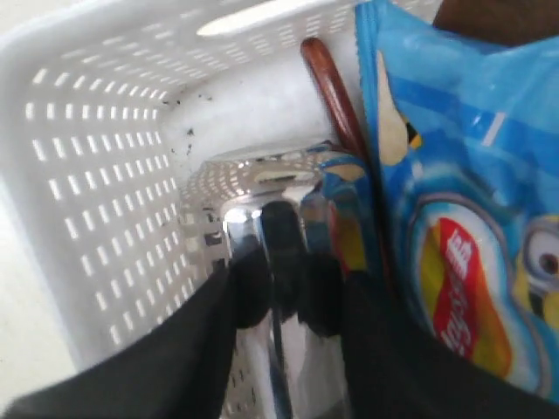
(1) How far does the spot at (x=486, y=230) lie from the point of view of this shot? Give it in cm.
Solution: 9.8
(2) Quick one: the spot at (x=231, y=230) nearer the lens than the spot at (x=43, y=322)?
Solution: Yes.
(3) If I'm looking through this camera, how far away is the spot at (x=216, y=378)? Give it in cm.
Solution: 9.2
